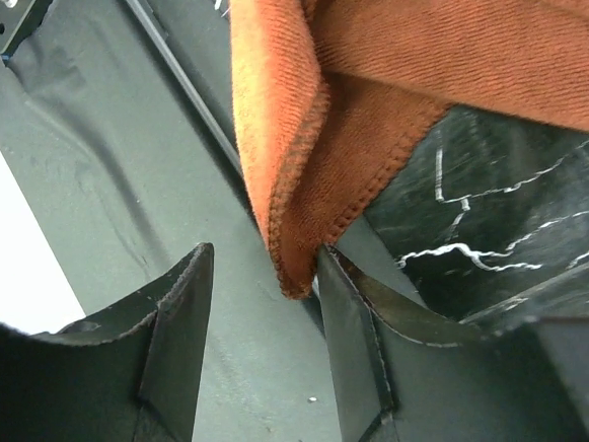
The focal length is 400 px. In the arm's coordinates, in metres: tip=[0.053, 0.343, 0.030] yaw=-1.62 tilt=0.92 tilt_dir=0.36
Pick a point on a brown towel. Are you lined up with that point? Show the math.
Brown towel: pixel (358, 49)
Going straight down, the gripper lands at: (283, 248)
Offset right in the image ≈ 0.036 m
Offset up in the image ≈ 0.070 m
Image right, in the arm's axes = (cos(yaw), sin(yaw)) = (cos(-1.62), sin(-1.62)) = (-0.049, -0.999)
Image up, in the arm's axes = (-sin(yaw), cos(yaw)) = (0.999, -0.049)
Move = offset right × image right + offset up × image up = 0.036 × (-0.049, -0.999) + 0.070 × (0.999, -0.049) = (0.068, -0.039) m
New position = tip + move = (0.053, 0.343) + (0.068, -0.039) = (0.121, 0.304) m
Length of the move = √(0.068² + (-0.039)²) = 0.078 m
Lined up (within 0.02 m)? 0.078 ≥ 0.02, so no
